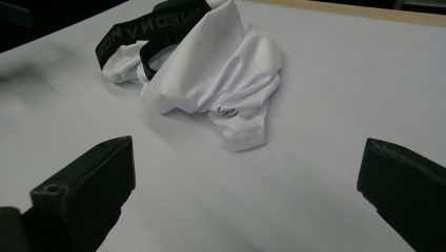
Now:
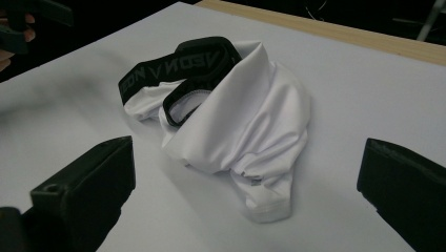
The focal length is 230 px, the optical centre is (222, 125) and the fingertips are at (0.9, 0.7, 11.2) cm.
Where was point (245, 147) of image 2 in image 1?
[221, 87]
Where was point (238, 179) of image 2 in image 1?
[215, 118]
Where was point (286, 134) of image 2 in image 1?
[259, 75]
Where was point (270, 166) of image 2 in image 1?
[245, 101]
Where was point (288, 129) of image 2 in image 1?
[261, 70]
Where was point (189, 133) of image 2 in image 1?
[167, 73]
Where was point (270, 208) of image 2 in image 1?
[246, 135]
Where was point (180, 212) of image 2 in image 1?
[160, 152]
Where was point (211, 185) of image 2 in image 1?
[190, 129]
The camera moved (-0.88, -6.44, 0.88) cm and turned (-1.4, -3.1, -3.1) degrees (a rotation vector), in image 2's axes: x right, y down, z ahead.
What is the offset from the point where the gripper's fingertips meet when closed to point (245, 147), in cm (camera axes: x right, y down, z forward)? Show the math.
Match in image 1: (221, 87)
Lens distortion: small
Without the rotation = (221, 87) rotated by (1.4, 3.1, 3.1) degrees = (236, 81)
Disparity in y = 81 - 147 = -66 px
Pixels from centre = 81 - 125 = -44 px
Depth = (focal length * move down - pixels from centre * move ahead) / disparity = (230 * (-6.44) - (-44) * 0.88) / (-66) = (-1481.2 - (-38.72)) / (-66) = -1442.48 / (-66) = 21.9 cm
Right of the camera = (x - centre x) * depth / focal length = (245 - 222) * 21.9 / 230 = 2.2 cm
Down from the camera = (y - centre y) * depth / focal length = (147 - 125) * 21.9 / 230 = 2.1 cm
From the fingertips = (right, down, depth) - fingertips = (2.2, 2.1, 21.9) - (0.9, 0.7, 11.2) = (1.3, 1.4, 10.7) cm
Would the fingertips close on that exact spot? no
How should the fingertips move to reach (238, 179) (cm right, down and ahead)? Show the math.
Match in image 1: (215, 118)
Lens distortion: small
Without the rotation = (215, 118) rotated by (1.4, 3.1, 3.1) degrees = (228, 112)
Disparity in y = 112 - 179 = -67 px
Pixels from centre = 112 - 125 = -13 px
Depth = (focal length * move down - pixels from centre * move ahead) / disparity = (230 * (-6.44) - (-13) * 0.88) / (-67) = (-1481.2 - (-11.44)) / (-67) = -1469.76 / (-67) = 21.9 cm
Right of the camera = (x - centre x) * depth / focal length = (238 - 222) * 21.9 / 230 = 1.5 cm
Down from the camera = (y - centre y) * depth / focal length = (179 - 125) * 21.9 / 230 = 5.1 cm
From the fingertips = (right, down, depth) - fingertips = (1.5, 5.1, 21.9) - (0.9, 0.7, 11.2) = (0.6, 4.4, 10.7) cm
Would the fingertips close on that exact spot? no
